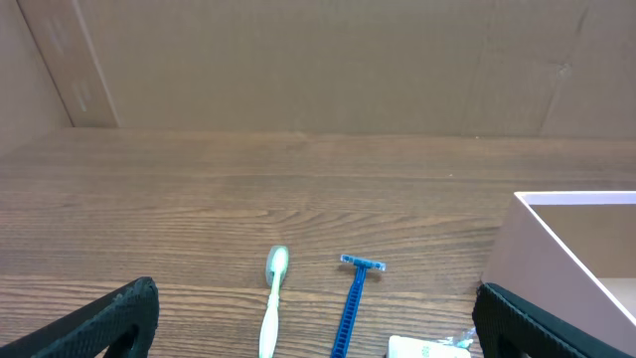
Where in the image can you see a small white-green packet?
(427, 349)

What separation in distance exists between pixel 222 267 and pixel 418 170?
0.319 metres

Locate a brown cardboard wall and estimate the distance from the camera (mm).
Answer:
(318, 60), 546 mm

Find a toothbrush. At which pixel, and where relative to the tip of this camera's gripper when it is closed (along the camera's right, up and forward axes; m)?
[272,297], offset (-0.039, -0.066, 0.178)

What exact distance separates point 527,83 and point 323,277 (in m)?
0.499

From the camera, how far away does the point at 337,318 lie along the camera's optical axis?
276 mm

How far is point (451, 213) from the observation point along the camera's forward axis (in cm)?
40.3

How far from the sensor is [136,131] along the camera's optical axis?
0.623 meters

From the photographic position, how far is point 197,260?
1.095 feet

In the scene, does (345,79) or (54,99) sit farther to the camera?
(54,99)

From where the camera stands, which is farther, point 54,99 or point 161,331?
point 54,99

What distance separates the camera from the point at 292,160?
519 mm

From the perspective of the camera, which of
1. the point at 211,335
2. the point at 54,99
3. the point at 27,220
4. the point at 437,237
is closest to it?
the point at 211,335

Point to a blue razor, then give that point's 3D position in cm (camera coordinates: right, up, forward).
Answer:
[354, 297], at (3.1, -10.4, 28.6)

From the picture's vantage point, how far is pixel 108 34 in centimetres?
54.2

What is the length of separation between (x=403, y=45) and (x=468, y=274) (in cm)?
37.9

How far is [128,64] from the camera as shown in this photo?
566 millimetres

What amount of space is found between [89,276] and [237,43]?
40.4cm

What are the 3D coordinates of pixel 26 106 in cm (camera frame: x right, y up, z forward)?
(-51.1, 12.8, 55.8)

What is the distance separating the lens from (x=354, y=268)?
1.065ft

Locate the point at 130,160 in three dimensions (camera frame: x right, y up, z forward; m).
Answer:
(-0.307, 0.032, 0.522)
